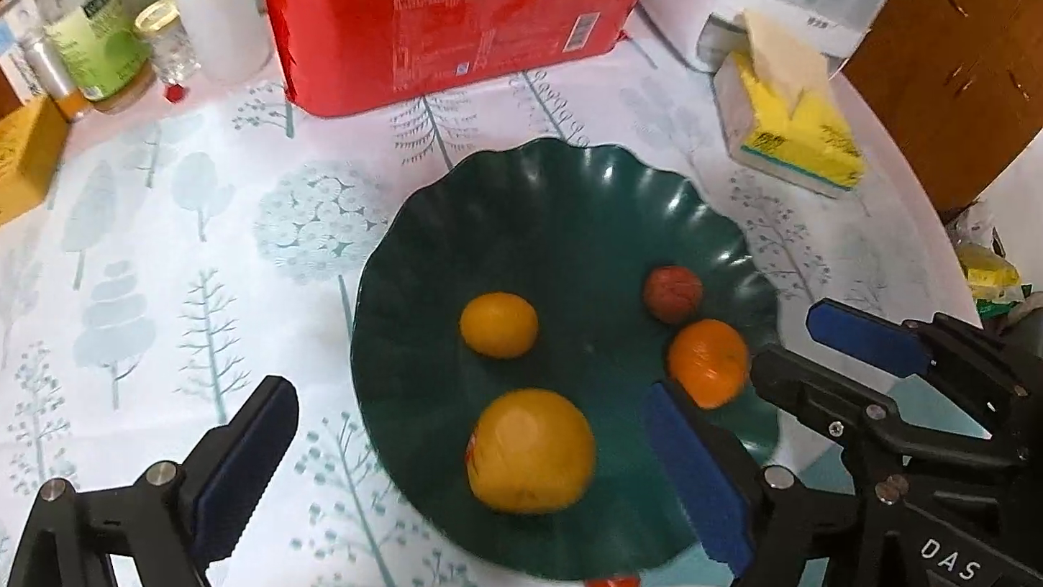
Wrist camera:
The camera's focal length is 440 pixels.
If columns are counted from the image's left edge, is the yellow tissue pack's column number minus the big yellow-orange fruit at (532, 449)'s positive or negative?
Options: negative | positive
positive
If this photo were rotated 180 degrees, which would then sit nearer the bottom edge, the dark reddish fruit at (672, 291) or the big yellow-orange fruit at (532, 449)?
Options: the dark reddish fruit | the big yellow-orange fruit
the dark reddish fruit
